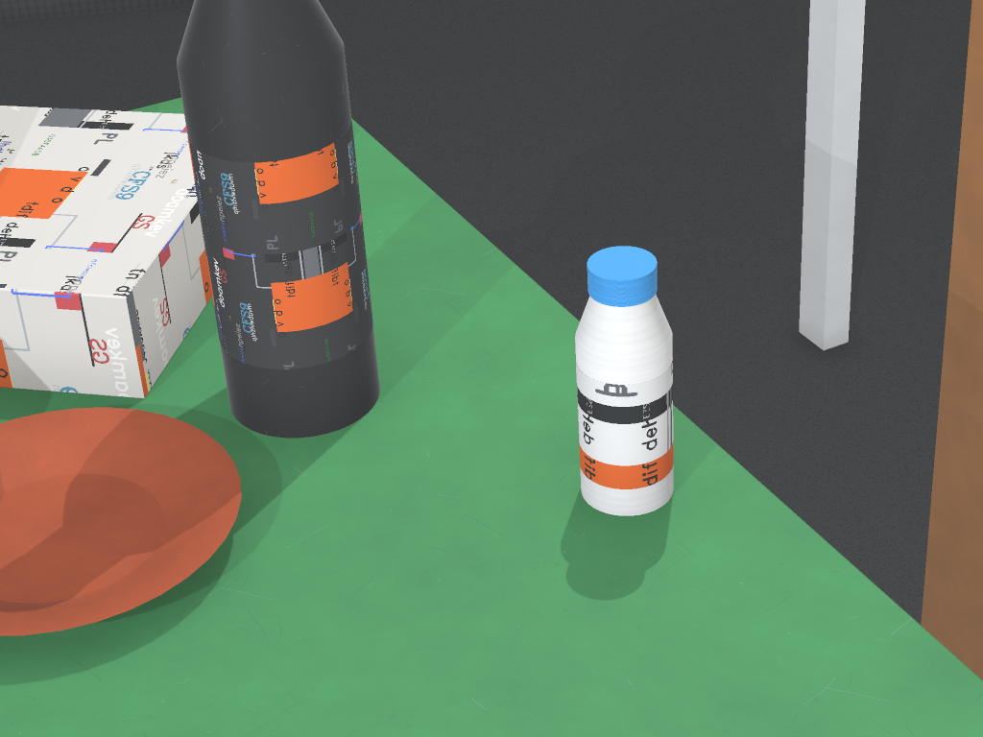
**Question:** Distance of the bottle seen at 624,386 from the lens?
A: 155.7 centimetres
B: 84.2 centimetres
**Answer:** B: 84.2 centimetres

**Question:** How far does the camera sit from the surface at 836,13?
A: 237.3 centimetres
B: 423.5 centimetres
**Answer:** A: 237.3 centimetres

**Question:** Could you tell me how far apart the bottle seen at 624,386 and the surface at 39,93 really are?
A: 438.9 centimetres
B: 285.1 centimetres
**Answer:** B: 285.1 centimetres

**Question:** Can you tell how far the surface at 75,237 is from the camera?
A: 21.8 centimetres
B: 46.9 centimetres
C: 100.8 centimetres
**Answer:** C: 100.8 centimetres

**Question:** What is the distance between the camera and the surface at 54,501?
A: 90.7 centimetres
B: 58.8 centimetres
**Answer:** A: 90.7 centimetres

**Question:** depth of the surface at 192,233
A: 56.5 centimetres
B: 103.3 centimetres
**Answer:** B: 103.3 centimetres

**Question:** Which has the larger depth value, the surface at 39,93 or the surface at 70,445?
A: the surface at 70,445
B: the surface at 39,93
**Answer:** B: the surface at 39,93

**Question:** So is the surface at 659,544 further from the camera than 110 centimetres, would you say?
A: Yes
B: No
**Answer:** B: No

